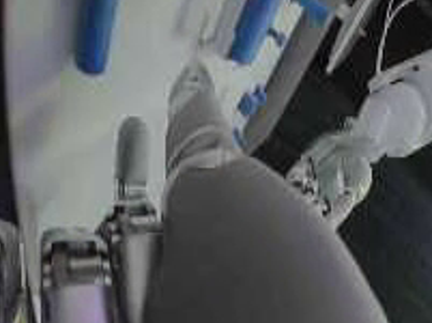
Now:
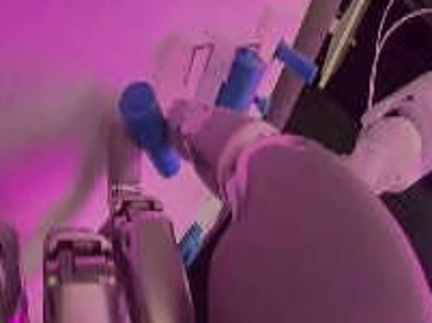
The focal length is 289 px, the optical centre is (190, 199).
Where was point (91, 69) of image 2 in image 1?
out of view
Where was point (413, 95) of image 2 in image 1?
[419, 67]
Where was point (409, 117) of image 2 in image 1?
[414, 85]
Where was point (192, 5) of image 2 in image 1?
out of view
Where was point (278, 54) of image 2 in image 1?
out of view
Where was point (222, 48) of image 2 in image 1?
out of view
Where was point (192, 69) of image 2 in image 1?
out of view
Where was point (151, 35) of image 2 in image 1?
out of view
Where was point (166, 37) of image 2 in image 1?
out of view
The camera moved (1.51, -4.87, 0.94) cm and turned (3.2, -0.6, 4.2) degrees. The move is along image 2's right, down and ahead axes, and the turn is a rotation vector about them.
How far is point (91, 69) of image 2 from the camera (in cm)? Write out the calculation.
Same point in image 1: out of view, so can't triangulate
Depth ≈ 9.9 cm
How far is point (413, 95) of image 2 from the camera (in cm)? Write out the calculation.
Same point in image 1: (419, 67)
Lens distortion: too large to triangulate
Depth ≈ 35.9 cm
